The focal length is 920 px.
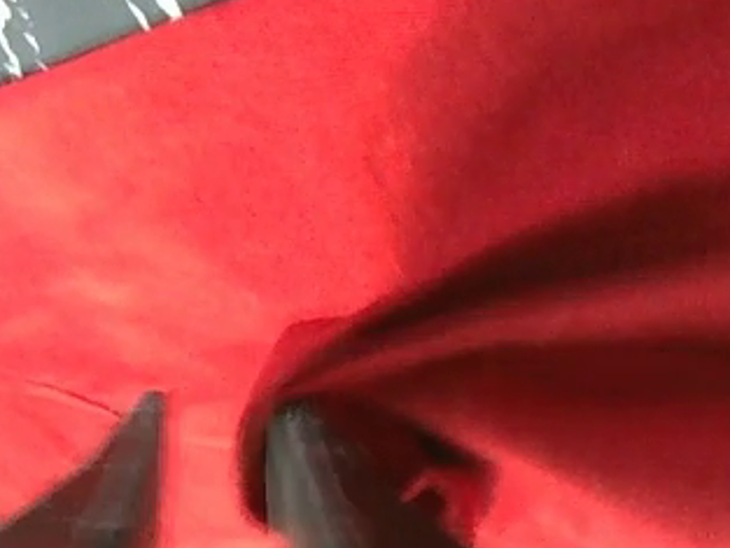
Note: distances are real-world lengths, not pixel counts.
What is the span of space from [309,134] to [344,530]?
9.0 cm

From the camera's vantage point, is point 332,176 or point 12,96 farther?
point 12,96

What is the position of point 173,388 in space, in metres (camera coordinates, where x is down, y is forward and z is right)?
(0.035, 0.272, -0.058)

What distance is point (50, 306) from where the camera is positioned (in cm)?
30.2

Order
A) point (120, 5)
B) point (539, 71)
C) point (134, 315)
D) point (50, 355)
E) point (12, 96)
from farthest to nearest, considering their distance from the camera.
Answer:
point (50, 355) → point (134, 315) → point (12, 96) → point (120, 5) → point (539, 71)

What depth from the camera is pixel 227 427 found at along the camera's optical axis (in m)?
0.264

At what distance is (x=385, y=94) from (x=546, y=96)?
0.100 ft

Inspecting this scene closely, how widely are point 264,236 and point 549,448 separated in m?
0.083

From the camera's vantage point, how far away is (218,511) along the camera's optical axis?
0.317 metres

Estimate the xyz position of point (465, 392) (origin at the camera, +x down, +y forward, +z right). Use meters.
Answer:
(0.019, 0.153, 0.016)

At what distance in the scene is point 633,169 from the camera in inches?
5.36

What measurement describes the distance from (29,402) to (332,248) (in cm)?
23.6

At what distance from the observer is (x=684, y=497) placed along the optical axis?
0.137 meters

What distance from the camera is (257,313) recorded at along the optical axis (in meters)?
0.222

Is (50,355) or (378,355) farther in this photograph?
(50,355)

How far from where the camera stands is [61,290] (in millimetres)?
287

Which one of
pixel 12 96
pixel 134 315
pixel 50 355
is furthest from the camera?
pixel 50 355

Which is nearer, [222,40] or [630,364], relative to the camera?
[630,364]

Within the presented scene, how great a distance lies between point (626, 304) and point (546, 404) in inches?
0.81

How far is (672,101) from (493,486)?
0.237 ft

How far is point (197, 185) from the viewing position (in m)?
0.208

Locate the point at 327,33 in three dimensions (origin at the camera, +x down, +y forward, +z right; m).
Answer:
(-0.042, 0.160, -0.007)

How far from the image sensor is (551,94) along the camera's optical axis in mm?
140
